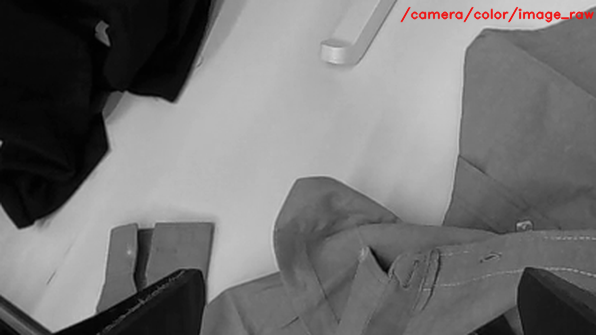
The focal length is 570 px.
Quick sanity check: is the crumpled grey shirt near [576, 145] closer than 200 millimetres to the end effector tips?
No

